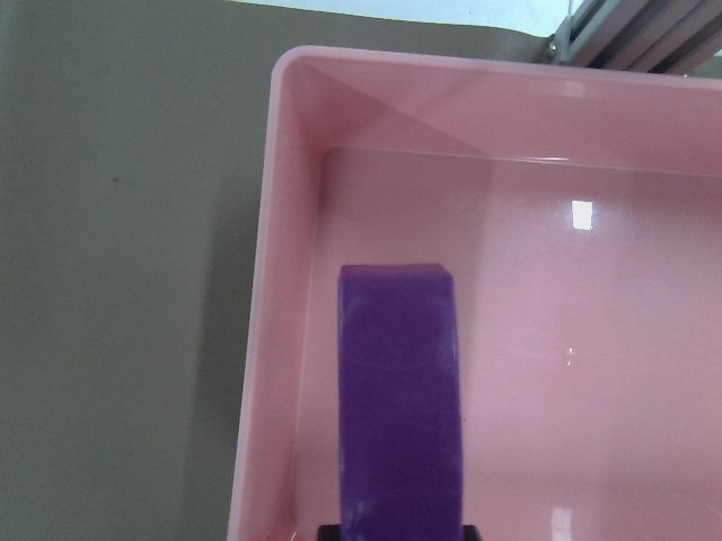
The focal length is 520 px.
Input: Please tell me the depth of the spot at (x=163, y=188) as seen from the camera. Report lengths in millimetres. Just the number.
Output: 310
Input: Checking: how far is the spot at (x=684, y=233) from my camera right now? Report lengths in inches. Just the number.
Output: 11.8
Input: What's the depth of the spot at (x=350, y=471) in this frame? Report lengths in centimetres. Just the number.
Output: 12.9
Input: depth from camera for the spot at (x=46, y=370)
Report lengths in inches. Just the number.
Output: 12.1
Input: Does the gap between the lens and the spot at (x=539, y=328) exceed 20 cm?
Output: Yes
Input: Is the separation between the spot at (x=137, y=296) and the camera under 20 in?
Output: Yes
